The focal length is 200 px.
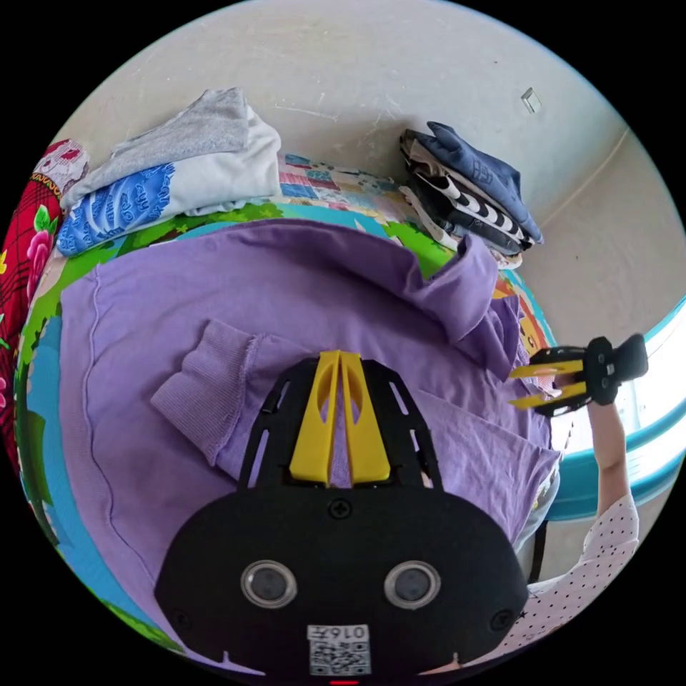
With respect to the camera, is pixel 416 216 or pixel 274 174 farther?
pixel 416 216

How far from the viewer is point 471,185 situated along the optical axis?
0.353m

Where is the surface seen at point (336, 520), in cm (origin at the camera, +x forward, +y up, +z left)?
(4.2, -4.5, 0.3)

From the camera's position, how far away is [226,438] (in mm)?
147

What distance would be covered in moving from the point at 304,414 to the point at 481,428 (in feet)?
0.991

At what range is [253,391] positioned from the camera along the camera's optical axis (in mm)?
178

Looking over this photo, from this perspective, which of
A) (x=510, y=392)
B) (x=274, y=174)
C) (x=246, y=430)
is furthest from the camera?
(x=510, y=392)

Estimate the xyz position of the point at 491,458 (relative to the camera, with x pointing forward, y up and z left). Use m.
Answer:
(0.242, -0.171, -0.226)

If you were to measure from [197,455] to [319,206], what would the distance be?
0.486 meters

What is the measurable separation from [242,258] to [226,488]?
26.7 cm

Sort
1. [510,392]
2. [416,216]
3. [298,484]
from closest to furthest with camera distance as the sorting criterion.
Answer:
[298,484]
[510,392]
[416,216]

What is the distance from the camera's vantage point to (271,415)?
0.079 meters

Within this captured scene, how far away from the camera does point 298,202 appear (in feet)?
1.208

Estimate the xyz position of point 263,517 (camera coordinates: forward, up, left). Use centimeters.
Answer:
(4.1, -4.6, 2.3)

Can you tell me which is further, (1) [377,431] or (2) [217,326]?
(2) [217,326]

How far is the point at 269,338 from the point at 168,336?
0.113 m

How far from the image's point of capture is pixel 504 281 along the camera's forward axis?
61.1 centimetres

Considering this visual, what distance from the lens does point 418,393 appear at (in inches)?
9.66

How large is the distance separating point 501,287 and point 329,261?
651 mm

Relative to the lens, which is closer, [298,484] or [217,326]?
[298,484]

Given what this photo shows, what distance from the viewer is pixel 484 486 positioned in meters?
0.220

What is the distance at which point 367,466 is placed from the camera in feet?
0.205
